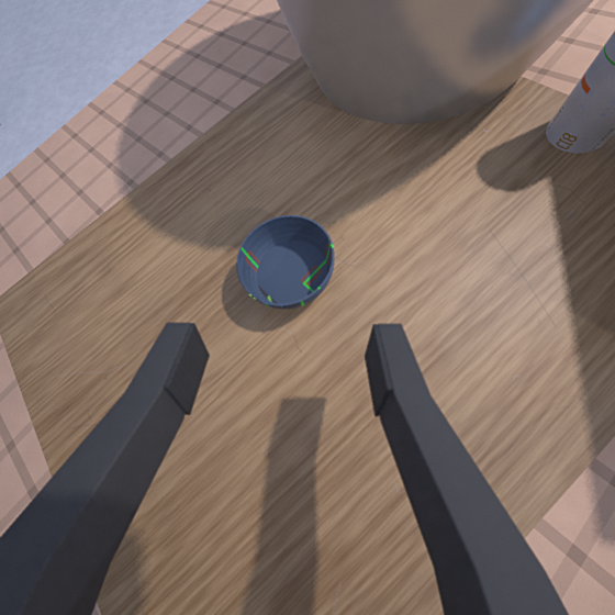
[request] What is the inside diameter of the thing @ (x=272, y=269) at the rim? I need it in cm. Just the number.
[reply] 6.1
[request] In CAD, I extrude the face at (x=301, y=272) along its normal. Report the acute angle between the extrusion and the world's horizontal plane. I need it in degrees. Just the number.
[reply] 90
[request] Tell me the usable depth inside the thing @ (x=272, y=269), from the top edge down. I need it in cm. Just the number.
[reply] 2.0
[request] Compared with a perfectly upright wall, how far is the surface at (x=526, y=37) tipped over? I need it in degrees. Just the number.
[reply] 17
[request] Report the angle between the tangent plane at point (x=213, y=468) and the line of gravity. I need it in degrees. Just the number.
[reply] 90
